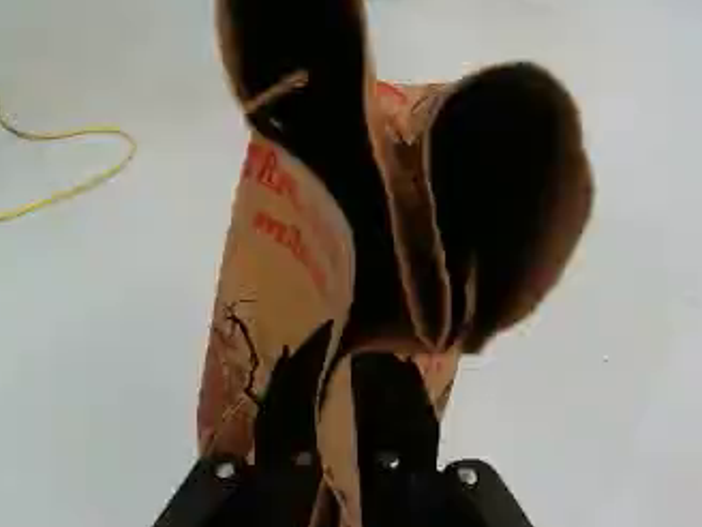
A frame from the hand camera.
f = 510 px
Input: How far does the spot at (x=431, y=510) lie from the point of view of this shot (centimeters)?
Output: About 12.2 cm.
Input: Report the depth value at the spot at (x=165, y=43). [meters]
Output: Maybe 1.842 m.
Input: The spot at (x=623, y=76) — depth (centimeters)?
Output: It's roughly 176.4 cm from the lens.
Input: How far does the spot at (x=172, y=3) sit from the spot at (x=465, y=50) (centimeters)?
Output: About 120.0 cm.
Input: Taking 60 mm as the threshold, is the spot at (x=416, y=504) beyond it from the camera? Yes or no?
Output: Yes.
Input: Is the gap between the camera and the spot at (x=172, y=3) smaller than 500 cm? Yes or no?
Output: Yes.
